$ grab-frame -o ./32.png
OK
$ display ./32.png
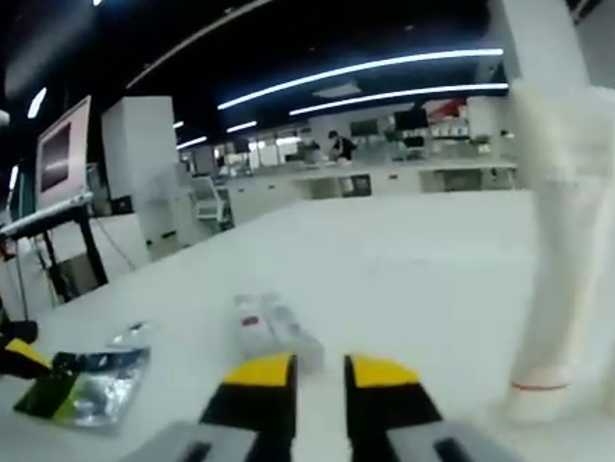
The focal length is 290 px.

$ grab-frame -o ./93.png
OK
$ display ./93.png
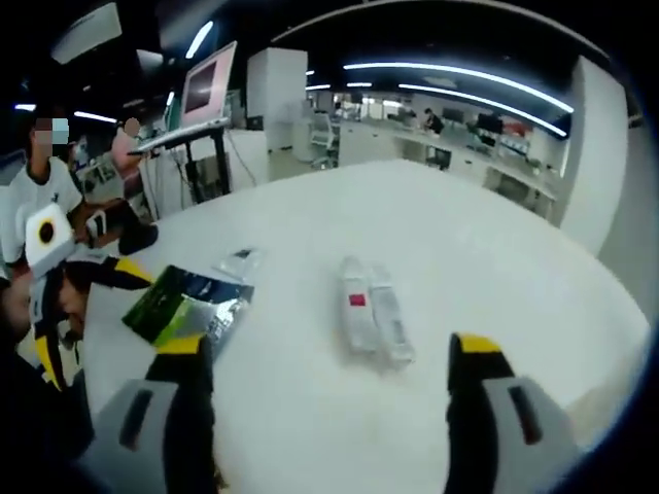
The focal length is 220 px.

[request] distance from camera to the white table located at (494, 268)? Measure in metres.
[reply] About 0.28 metres from the camera.
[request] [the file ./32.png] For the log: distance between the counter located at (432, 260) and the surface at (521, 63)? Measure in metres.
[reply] Roughly 2.47 metres in a straight line.
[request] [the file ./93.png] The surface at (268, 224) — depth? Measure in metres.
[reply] Around 0.36 metres.
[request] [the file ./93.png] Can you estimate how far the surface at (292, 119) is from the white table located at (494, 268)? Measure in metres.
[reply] Straight line: 4.10 metres.
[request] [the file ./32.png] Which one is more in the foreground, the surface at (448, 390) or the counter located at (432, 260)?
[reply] The surface at (448, 390), I think.
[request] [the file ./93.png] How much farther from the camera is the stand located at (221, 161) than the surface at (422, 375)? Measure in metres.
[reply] by 0.53 metres
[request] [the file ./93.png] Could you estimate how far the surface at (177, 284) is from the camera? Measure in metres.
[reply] It's 0.23 metres away.
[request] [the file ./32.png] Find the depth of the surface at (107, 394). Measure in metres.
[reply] I'd estimate 0.18 metres.
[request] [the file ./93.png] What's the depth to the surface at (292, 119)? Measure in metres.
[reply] Estimated at 3.51 metres.
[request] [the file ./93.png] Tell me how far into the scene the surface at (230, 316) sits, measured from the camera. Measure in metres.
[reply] Approximately 0.20 metres.
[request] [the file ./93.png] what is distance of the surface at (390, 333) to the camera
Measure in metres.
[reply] Close to 0.17 metres.
